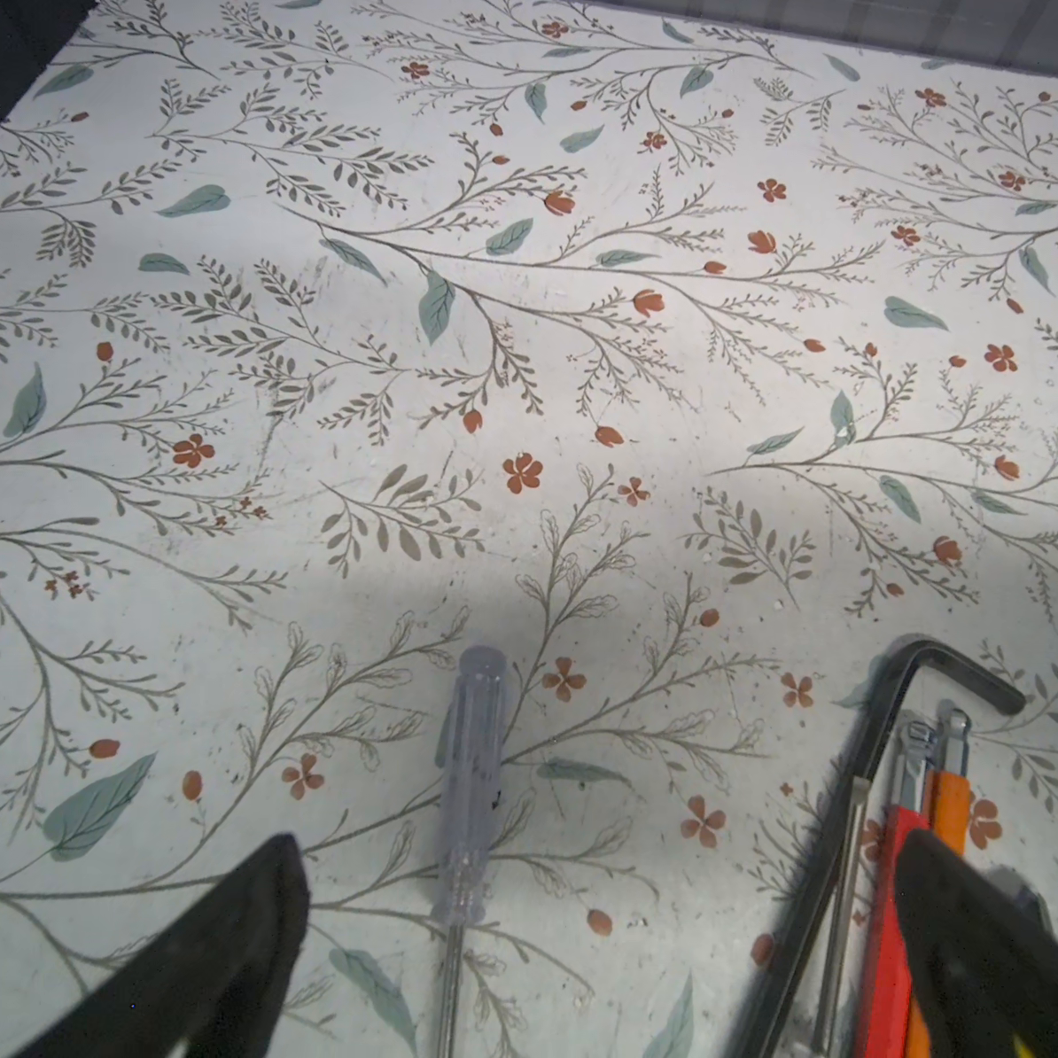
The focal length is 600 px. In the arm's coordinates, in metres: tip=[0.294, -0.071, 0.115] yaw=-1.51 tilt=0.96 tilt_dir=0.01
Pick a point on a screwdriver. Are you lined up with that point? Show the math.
Screwdriver: at (476, 709)
Spot straight below the gripper: (569, 871)
Gap right in the image: about -0.031 m
Gap up in the image: about 0.042 m
Image right, in the arm's axes = (cos(yaw), sin(yaw)) = (cos(-1.51), sin(-1.51)) = (0.061, -0.998)
Image up, in the arm's axes = (-sin(yaw), cos(yaw)) = (0.998, 0.061)
Move = gap right * image right + gap up * image up = -0.031 * (0.061, -0.998) + 0.042 * (0.998, 0.061) = (0.040, 0.034) m
New position = tip + move = (0.294, -0.071) + (0.040, 0.034) = (0.334, -0.037) m
Length of the move = sqrt(0.040^2 + 0.034^2) = 0.052 m
Lined up (within 0.02 m)? 0.052 >= 0.02, so no
